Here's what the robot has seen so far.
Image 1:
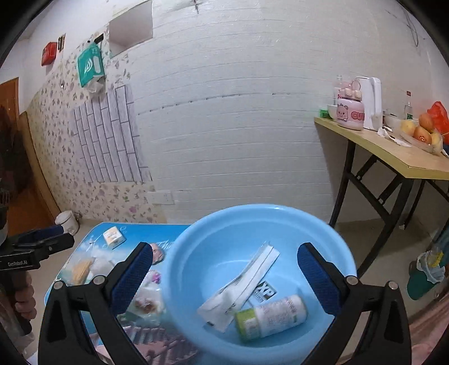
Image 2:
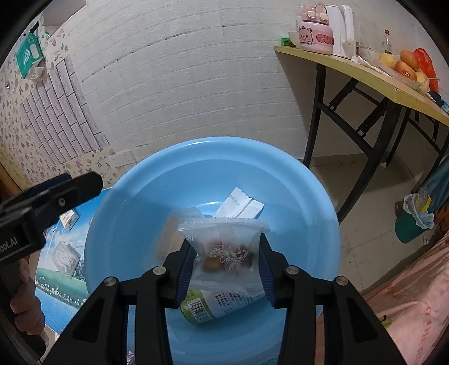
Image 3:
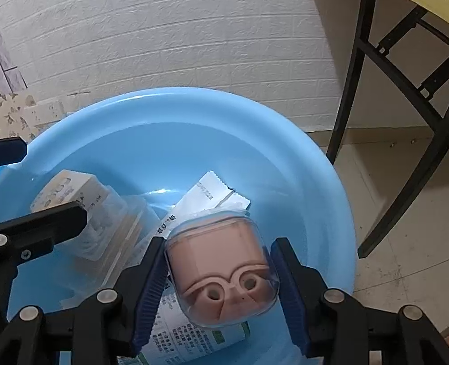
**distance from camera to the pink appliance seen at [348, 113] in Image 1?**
40.2 centimetres

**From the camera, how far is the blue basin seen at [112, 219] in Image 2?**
17.7 centimetres

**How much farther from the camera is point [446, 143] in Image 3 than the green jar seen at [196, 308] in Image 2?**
24.5 centimetres

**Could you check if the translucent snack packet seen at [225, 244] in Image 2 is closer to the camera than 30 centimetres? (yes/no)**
Yes

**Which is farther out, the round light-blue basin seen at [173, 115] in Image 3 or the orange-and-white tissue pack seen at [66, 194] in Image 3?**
The round light-blue basin

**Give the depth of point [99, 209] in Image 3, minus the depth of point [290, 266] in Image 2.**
9.9 centimetres

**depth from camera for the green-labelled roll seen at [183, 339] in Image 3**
14.2 centimetres

